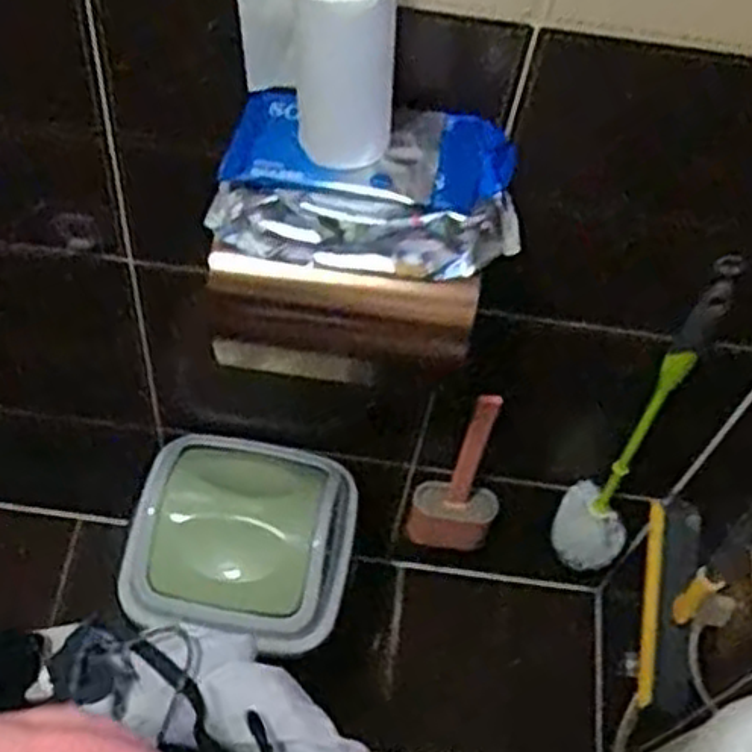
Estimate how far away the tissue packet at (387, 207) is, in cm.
71.7
